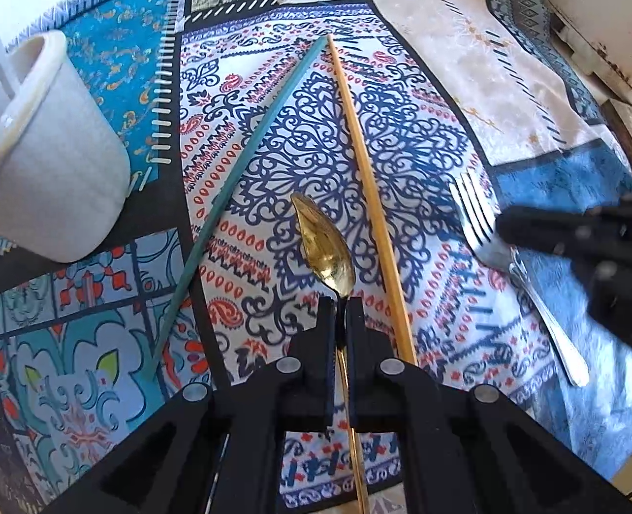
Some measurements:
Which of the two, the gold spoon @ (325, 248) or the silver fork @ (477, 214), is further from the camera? The farther one is the silver fork.
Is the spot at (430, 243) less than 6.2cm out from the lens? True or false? False.
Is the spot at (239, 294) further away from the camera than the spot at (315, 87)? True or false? False.
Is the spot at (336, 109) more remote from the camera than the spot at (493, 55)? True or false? False.
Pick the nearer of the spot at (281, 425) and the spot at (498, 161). The spot at (281, 425), by the look of it.
